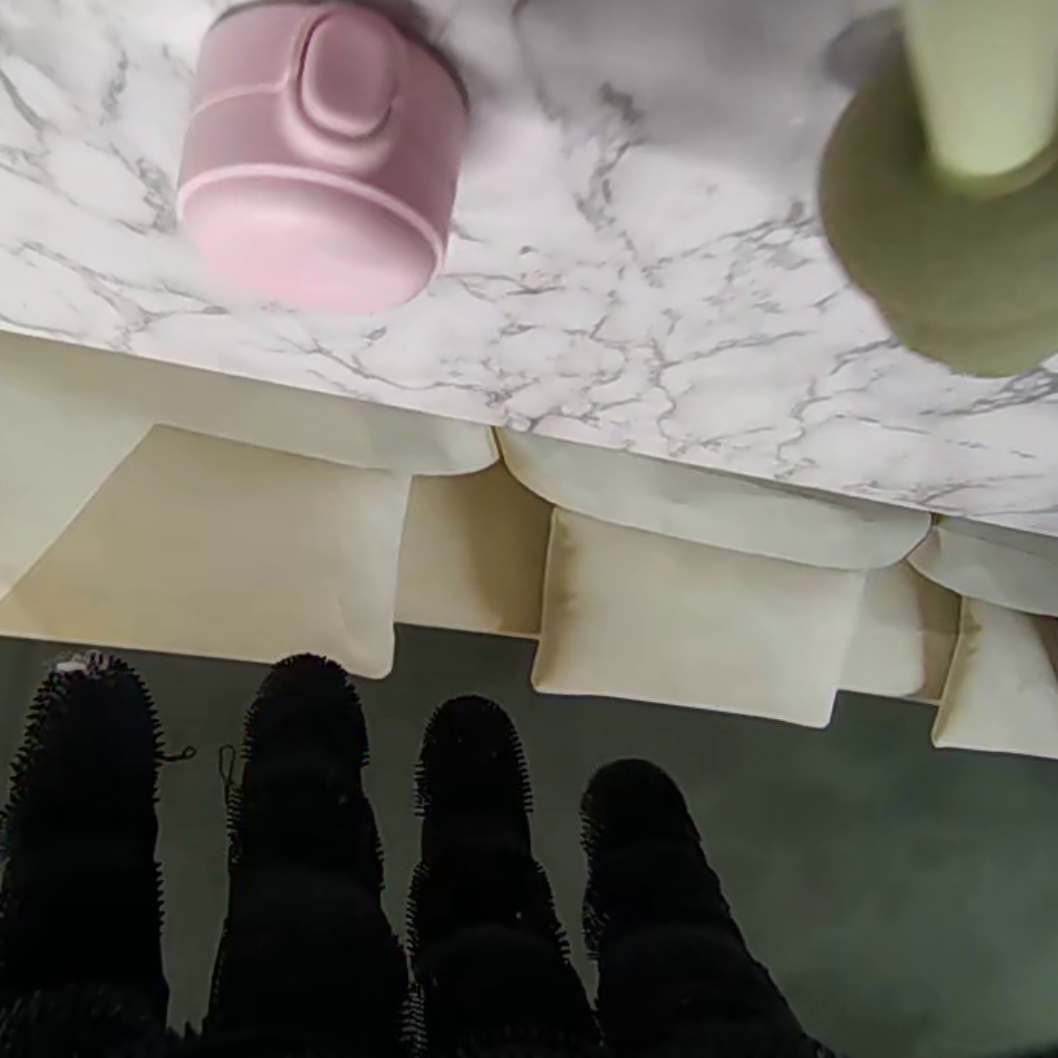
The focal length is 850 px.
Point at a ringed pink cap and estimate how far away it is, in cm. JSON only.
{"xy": [324, 147], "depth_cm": 16.9}
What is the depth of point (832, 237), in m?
0.167
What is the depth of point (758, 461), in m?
0.516
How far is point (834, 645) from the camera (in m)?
0.770
